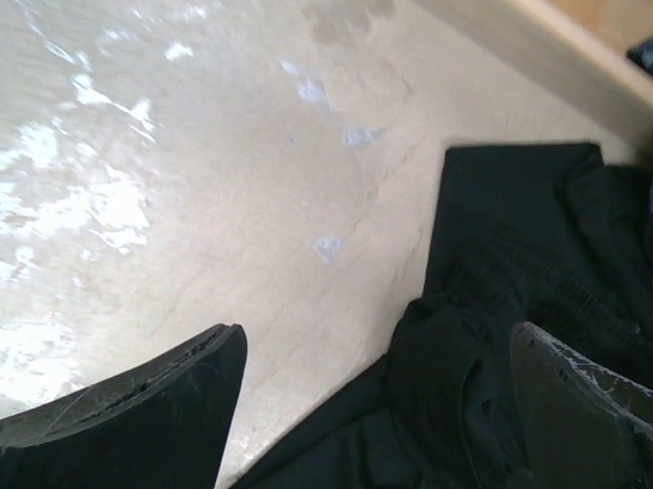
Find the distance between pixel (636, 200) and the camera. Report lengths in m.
0.348 metres

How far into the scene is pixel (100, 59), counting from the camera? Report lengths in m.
0.280 metres

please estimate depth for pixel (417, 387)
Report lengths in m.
0.291 metres

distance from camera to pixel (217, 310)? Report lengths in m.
0.296 metres

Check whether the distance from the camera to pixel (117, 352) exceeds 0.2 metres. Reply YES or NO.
YES

